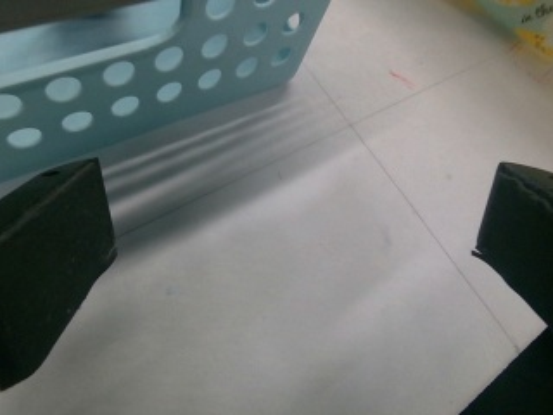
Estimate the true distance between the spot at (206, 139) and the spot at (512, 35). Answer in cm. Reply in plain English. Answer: From the spot at (206, 139) to the spot at (512, 35) it is 19.0 centimetres.
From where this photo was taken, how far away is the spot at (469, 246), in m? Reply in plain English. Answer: Relative to the camera, the spot at (469, 246) sits at a depth of 0.152 metres.
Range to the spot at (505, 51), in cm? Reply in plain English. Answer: The estimated depth of the spot at (505, 51) from the camera is 20.7 centimetres.
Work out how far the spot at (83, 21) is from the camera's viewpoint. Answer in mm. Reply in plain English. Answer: The estimated depth of the spot at (83, 21) from the camera is 151 millimetres.
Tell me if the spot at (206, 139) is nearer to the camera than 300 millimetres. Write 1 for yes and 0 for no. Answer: 1
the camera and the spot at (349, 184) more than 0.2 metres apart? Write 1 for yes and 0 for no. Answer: 0
